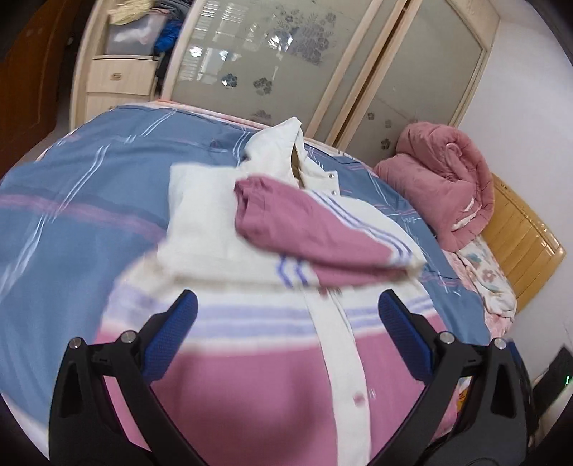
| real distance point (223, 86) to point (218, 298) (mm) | 1001 |
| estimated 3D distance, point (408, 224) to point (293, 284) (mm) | 643 |
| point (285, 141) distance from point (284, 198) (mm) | 264 |
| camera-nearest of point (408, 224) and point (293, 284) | point (293, 284) |
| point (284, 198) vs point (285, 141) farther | point (285, 141) |
